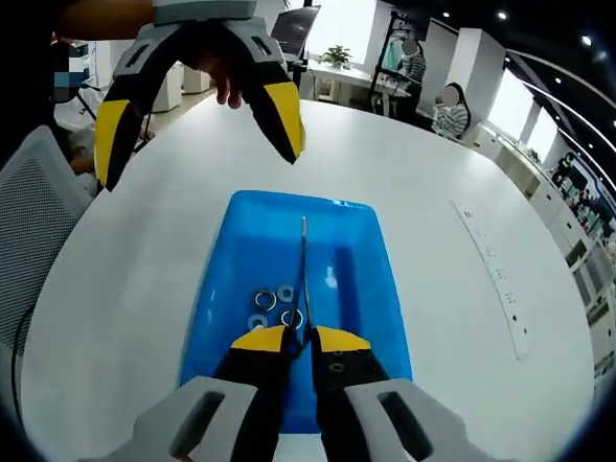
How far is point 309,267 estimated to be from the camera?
0.648 feet

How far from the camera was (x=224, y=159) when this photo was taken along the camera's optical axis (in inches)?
11.96

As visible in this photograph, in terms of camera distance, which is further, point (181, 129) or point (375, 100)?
point (375, 100)

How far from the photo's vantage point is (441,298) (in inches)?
7.77

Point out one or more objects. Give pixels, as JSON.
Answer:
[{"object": "tweezers", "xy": [302, 280]}]

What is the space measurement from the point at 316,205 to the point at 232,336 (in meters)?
0.12

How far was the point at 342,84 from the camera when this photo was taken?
7.440 ft

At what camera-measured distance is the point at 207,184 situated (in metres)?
0.26

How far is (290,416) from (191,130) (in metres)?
0.47

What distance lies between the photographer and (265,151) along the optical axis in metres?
0.34

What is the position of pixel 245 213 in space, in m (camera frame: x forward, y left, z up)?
(0.184, 0.054, 0.015)

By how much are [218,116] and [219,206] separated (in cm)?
32.5

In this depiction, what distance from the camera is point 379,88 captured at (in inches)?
65.09

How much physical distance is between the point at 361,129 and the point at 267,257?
17.33 inches

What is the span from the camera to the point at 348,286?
0.617 ft

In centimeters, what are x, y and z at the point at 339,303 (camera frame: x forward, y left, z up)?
(17.7, -2.6, -6.1)

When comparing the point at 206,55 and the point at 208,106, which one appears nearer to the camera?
the point at 206,55

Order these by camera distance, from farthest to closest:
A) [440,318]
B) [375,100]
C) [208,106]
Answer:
[375,100], [208,106], [440,318]
